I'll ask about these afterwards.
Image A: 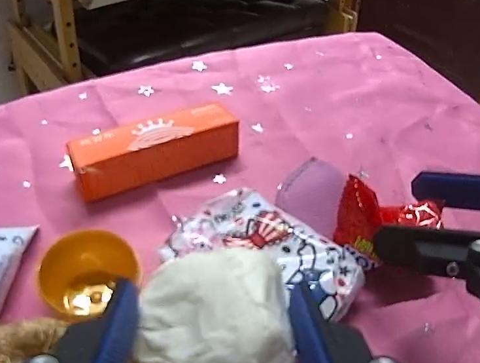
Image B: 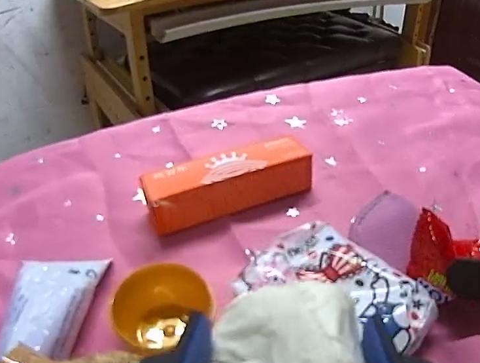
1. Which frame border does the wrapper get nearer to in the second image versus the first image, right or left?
right
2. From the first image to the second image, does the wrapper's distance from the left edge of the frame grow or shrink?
grow
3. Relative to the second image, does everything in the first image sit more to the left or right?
left
